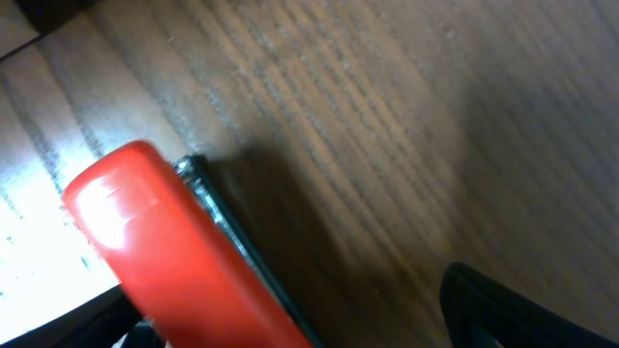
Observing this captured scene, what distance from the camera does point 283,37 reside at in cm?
10.3

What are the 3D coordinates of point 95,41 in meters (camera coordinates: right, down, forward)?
(-0.067, -0.042, 0.098)

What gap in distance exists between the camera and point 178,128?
0.330 ft

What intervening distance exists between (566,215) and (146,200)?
13.4 cm

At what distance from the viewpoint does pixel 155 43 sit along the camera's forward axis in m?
0.100

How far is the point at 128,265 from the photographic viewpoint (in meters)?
0.061

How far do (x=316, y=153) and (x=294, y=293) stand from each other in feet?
0.154

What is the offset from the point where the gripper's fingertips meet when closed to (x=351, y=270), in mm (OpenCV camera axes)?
(15, -2, 10)

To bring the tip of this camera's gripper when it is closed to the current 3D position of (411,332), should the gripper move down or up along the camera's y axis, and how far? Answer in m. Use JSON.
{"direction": "down", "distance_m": 0.020}

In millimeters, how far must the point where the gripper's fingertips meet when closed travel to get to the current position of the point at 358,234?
25

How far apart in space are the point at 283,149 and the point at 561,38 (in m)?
0.106

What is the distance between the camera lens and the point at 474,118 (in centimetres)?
10.8

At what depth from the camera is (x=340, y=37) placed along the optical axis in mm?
105

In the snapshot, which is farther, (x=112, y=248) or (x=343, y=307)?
(x=343, y=307)

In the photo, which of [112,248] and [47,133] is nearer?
[112,248]

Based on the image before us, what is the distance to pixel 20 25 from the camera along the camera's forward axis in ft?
0.317

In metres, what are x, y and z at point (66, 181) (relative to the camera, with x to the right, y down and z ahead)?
(-0.076, 0.003, 0.098)

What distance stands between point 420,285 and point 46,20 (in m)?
0.148

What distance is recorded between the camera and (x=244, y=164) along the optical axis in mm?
102

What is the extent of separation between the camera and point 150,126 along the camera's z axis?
100 mm

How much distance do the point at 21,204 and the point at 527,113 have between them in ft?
0.558

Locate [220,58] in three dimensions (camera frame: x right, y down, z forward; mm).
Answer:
(-28, -37, 102)

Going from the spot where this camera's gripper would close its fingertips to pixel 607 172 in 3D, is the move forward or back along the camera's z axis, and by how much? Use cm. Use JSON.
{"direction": "forward", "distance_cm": 1.8}

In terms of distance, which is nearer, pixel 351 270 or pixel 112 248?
pixel 112 248

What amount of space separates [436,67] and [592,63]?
0.058 metres
